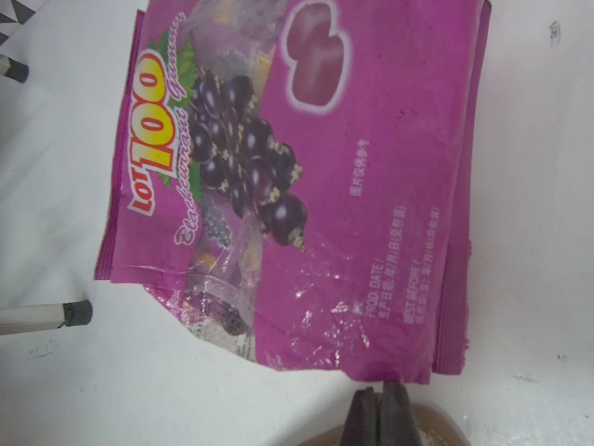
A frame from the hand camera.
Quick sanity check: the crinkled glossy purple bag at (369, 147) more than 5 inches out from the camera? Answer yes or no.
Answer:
No
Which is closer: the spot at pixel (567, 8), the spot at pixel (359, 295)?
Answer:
The spot at pixel (359, 295)
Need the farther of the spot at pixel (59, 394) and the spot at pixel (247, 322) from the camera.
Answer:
The spot at pixel (59, 394)
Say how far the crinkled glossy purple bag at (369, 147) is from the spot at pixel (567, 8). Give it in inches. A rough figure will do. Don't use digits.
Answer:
Four inches
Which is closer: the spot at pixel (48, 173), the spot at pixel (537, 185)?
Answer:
The spot at pixel (537, 185)
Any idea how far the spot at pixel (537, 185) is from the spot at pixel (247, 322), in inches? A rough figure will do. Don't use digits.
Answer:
Five inches
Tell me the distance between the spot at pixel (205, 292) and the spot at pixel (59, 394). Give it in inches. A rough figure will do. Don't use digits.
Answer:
Seven inches
